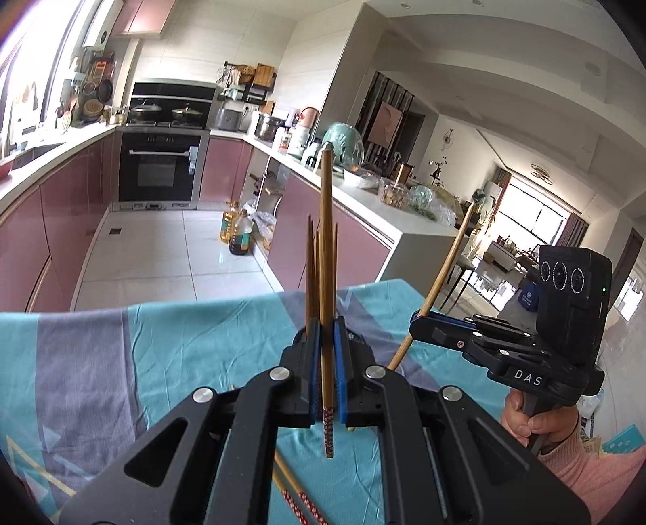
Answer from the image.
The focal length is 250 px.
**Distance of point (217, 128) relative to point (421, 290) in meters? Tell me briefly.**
Taking depth into account, point (421, 290) and point (217, 128) are 2.17m apart.

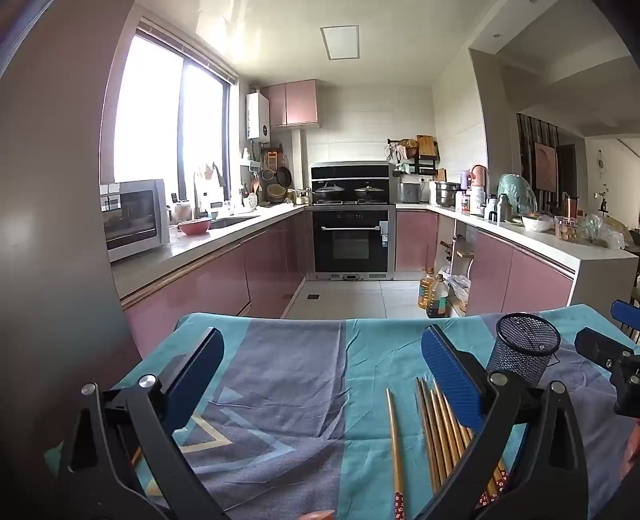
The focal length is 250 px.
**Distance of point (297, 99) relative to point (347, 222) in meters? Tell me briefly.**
Taking depth into account, point (347, 222) and point (297, 99) are 1.52m apart.

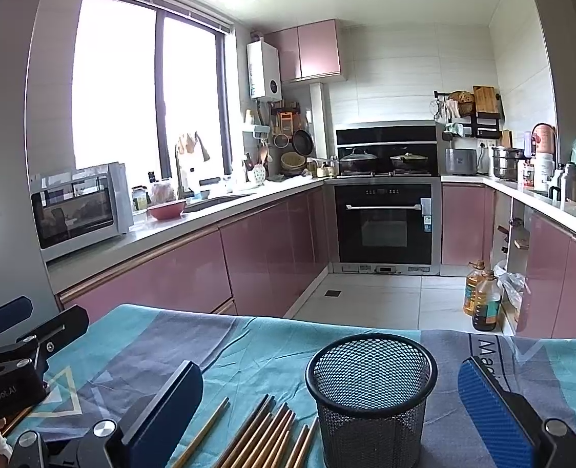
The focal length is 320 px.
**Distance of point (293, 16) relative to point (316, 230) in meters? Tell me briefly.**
Taking depth into account, point (316, 230) and point (293, 16) are 1.87m apart.

